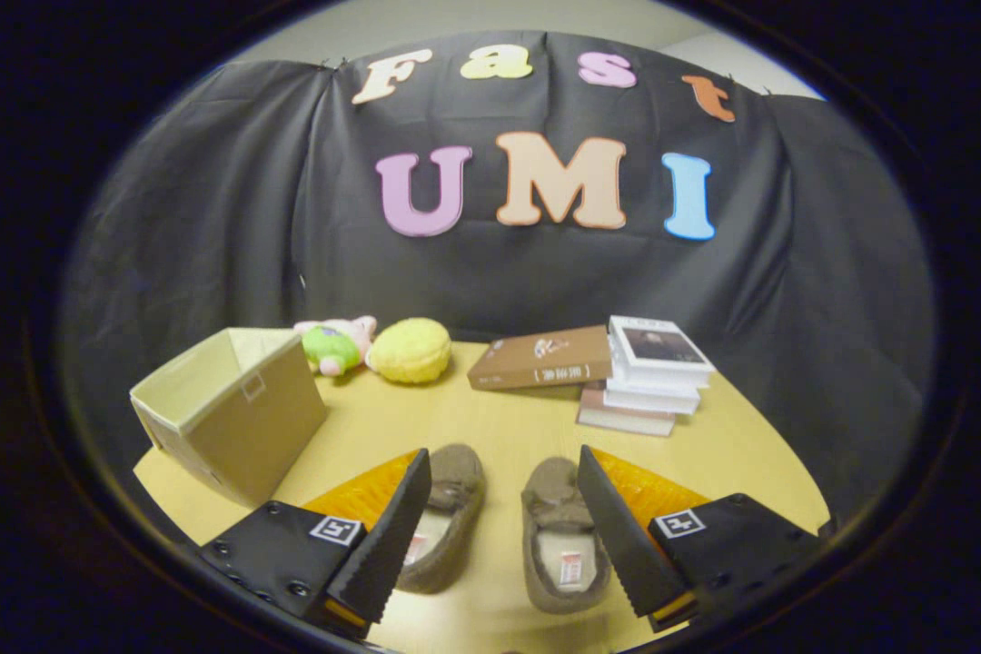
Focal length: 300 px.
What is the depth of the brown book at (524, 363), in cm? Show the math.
Real size ≈ 25.8 cm
Endpoints: (469, 371), (609, 351)
Size in pixels = √((609 - 469)² + (371 - 351)²) = 141 px
Distance from the camera = focal length × real size / size in pixels = 300 × 25.8 / 141 = 54.9 cm
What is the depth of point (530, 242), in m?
0.772
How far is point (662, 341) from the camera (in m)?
0.515
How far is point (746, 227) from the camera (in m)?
0.592
